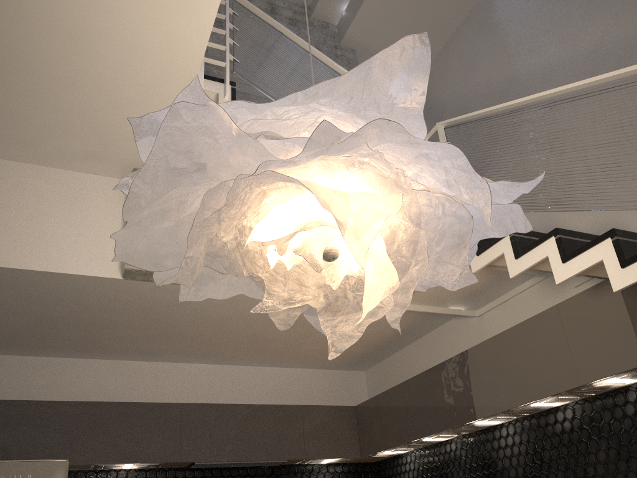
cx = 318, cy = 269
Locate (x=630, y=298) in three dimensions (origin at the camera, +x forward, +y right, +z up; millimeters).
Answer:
(3110, 1761, -164)

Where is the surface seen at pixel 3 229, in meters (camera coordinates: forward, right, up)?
(3.63, -2.08, 0.26)

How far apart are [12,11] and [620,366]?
3.73m

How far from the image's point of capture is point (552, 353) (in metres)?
3.49

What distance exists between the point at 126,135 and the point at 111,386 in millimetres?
2633

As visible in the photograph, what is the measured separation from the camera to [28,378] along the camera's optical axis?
501cm

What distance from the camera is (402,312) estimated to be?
1.58 meters

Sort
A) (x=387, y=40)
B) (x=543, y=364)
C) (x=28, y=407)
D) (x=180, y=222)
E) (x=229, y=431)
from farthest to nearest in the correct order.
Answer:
(x=387, y=40) → (x=229, y=431) → (x=28, y=407) → (x=543, y=364) → (x=180, y=222)

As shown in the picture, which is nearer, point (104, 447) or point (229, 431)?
point (104, 447)

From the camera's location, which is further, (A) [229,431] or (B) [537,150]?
(A) [229,431]

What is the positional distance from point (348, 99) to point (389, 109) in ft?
0.34

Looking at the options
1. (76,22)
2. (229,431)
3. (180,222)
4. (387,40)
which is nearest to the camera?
(180,222)

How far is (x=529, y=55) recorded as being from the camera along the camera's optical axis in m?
4.51

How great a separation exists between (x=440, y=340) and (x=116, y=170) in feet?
10.5

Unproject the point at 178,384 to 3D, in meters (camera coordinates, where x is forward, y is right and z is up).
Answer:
(5.52, -1.41, -1.15)

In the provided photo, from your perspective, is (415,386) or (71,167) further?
(415,386)

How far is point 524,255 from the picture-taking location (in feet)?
10.1

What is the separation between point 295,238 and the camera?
1378 mm

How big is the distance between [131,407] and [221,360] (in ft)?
3.43

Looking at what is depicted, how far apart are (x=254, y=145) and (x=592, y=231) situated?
10.8 feet

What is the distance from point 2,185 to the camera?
3.75 m

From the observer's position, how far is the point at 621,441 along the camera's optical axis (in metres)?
3.36

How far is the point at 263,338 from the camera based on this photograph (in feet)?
16.8
